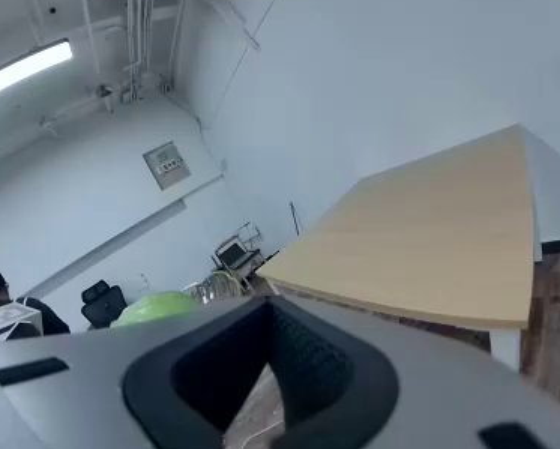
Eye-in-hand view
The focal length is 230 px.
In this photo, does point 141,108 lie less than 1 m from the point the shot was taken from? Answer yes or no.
no
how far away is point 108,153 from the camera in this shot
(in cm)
about 220.1 cm
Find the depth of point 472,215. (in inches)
about 19.2 in
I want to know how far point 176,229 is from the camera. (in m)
about 2.623 m
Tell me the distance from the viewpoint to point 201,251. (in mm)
about 2764 mm
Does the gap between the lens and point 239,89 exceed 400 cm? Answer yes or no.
no
